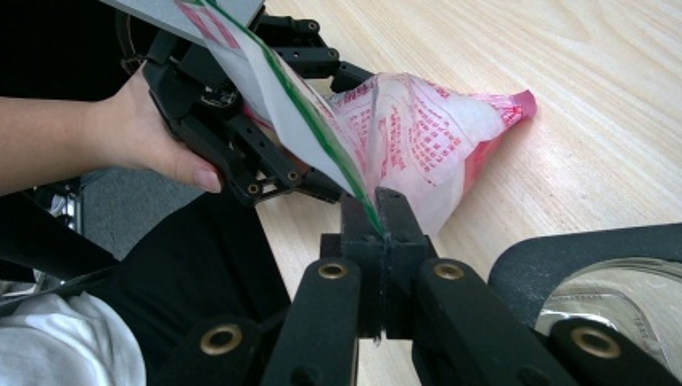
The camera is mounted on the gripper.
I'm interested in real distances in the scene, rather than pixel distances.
line length point (232, 303) to point (20, 367) = 14.1 cm
point (402, 42) camera range = 26.0 cm
lens-to-point (232, 222) distance = 34.9 cm
the bag at pixel (417, 137) distance from lens = 17.8 cm
point (225, 161) camera distance = 17.8 cm
